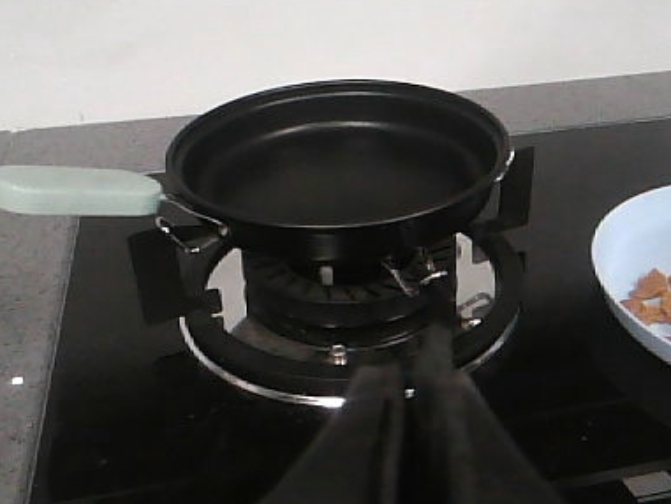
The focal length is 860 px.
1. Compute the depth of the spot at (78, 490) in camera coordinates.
approximately 36.2 cm
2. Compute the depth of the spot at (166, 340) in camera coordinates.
approximately 44.2 cm
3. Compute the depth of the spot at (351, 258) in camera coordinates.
approximately 36.2 cm
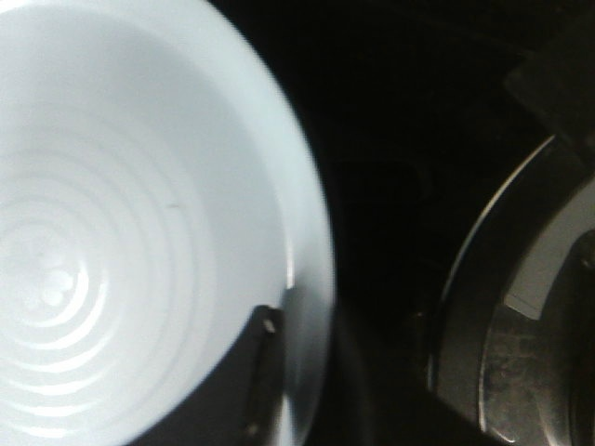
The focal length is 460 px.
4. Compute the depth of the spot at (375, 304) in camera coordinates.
approximately 13.1 cm
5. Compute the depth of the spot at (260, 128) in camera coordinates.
approximately 12.2 cm
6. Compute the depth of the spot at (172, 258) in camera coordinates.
approximately 13.5 cm
